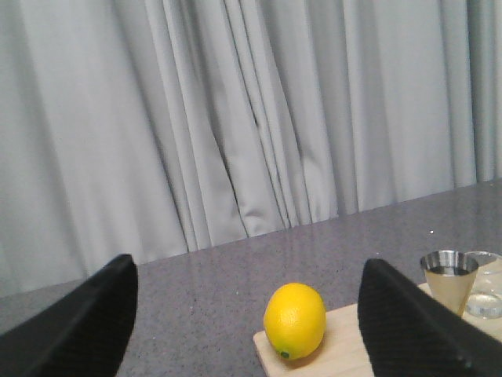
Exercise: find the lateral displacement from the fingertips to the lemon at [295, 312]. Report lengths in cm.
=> right: 4.9 cm
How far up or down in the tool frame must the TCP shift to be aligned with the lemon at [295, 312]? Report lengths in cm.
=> down: 20.4 cm
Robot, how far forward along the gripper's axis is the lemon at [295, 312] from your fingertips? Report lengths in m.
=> 0.228 m
